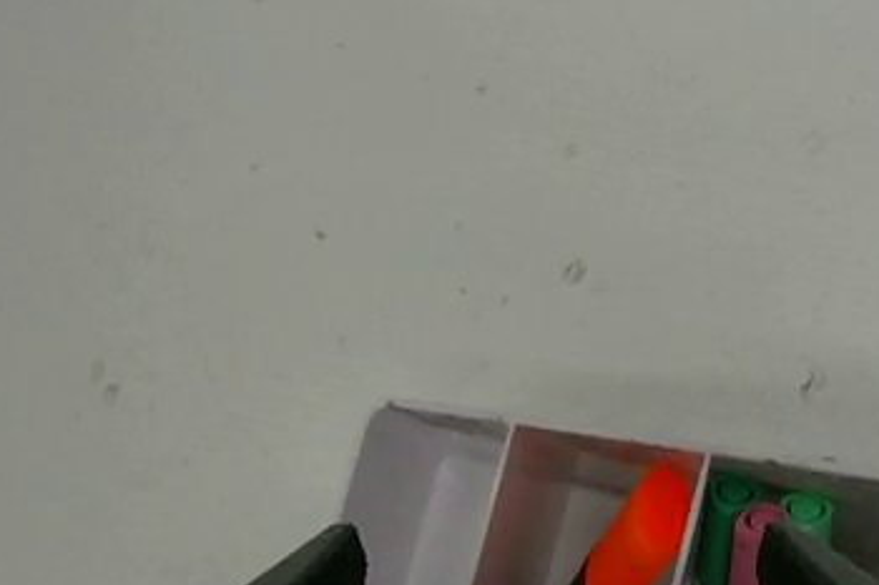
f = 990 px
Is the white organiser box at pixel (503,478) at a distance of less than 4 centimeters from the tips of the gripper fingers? No.
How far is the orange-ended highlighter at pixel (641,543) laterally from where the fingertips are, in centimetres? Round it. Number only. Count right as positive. 2
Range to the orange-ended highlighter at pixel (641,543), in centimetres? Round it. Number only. 24
